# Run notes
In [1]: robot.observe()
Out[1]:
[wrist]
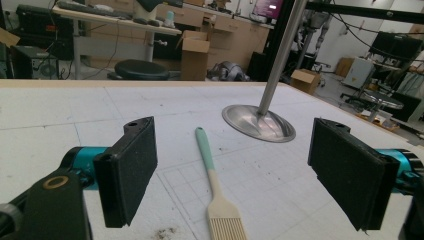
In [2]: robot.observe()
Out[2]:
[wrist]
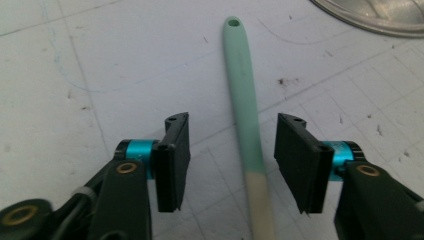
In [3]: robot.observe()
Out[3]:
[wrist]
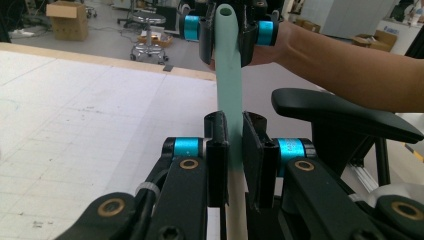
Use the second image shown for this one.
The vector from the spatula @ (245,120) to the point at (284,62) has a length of 5.1 centimeters.
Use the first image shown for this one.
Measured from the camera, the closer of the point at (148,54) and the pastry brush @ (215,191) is the pastry brush @ (215,191).
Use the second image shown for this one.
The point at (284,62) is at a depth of 13.9 centimeters.
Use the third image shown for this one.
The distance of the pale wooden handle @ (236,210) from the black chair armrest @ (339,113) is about 32.4 centimeters.
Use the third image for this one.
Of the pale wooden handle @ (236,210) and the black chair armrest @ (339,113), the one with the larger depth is the black chair armrest.
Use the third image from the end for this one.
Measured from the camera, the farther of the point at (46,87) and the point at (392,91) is the point at (392,91).
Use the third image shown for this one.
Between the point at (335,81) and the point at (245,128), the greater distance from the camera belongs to the point at (335,81).
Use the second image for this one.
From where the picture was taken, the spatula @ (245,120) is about 11.9 centimeters away.
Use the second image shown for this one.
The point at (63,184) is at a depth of 10.4 centimeters.
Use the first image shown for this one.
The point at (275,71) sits 38.9 centimeters from the camera.
